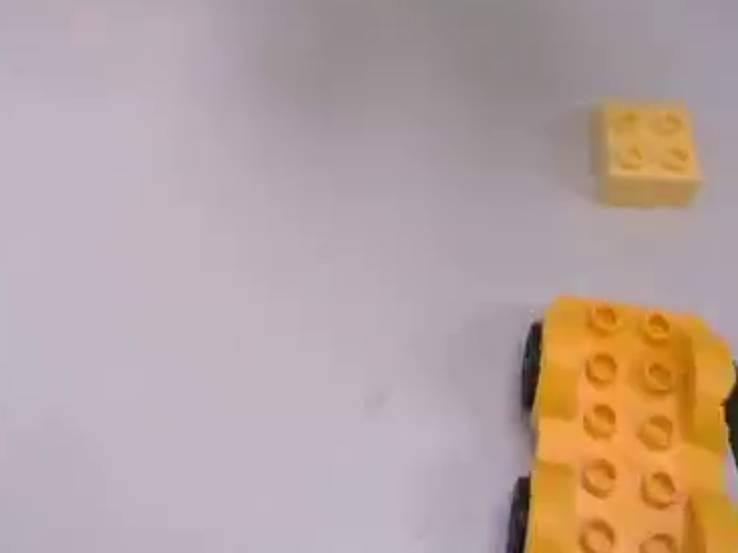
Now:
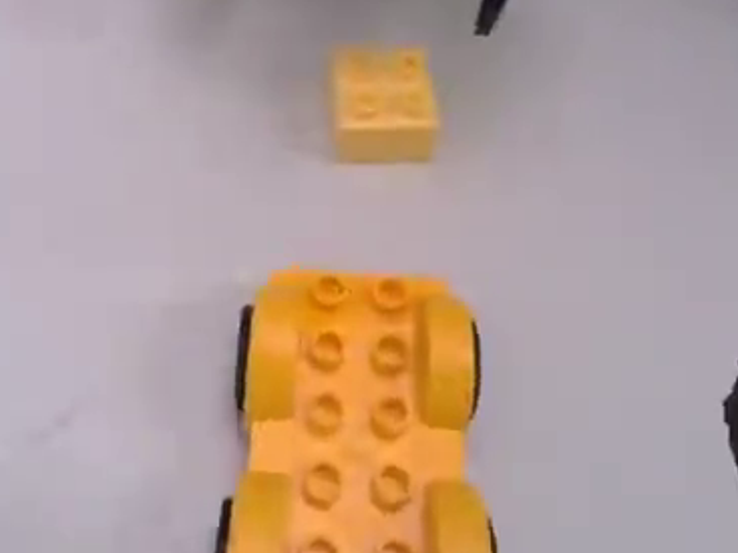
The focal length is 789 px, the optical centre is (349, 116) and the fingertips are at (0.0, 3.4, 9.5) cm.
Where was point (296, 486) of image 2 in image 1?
[578, 475]
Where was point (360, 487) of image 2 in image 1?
[632, 485]
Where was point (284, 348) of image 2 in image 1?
[568, 361]
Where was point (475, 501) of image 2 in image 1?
[734, 514]
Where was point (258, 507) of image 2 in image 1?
[549, 487]
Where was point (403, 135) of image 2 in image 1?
[667, 184]
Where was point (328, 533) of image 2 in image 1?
[606, 518]
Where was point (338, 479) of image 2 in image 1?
[614, 475]
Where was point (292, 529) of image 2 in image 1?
[576, 510]
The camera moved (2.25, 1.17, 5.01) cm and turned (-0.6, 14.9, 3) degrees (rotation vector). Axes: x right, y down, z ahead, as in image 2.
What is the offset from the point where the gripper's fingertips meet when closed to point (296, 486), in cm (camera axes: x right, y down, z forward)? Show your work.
Match in image 1: (578, 475)
Lens distortion: small
Without the rotation = (578, 475) rotated by (0.6, -14.9, -3) degrees = (383, 444)
Disparity in x = 383 − 296 = 87 px
Pixels from centre = 383 − 349 = 34 px
Depth = (focal length × move right − pixels from centre × move ahead) / disparity = (789 × 2.25 − 34 × 5.01) / 87 = (1775.25 − 170.34) / 87 = 1604.91 / 87 = 18.4 cm
Right of the camera = (x − centre x) × depth / focal length = (296 − 349) × 18.4 / 789 = -1.2 cm
Down from the camera = (y − centre y) × depth / focal length = (486 − 116) × 18.4 / 789 = 8.6 cm
From the fingertips = (right, down, depth) − fingertips = (-1.2, 8.6, 18.4) − (0.0, 3.4, 9.5) = (-1.2, 5.2, 8.9) cm
Between the fingers? no
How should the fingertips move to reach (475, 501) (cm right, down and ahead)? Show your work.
Match in image 1: (734, 514)
Lens distortion: too large to triangulate
Estimated depth ≈ 17.3 cm
Right of the camera = (x − centre x) × depth / focal length = (475 − 349) × 17.3 / 789 = 2.8 cm
Down from the camera = (y − centre y) × depth / focal length = (501 − 116) × 17.3 / 789 = 8.4 cm
From the fingertips = (right, down, depth) − fingertips = (2.8, 8.4, 17.3) − (0.0, 3.4, 9.5) = (2.8, 5.0, 7.8) cm
Between the fingers? no
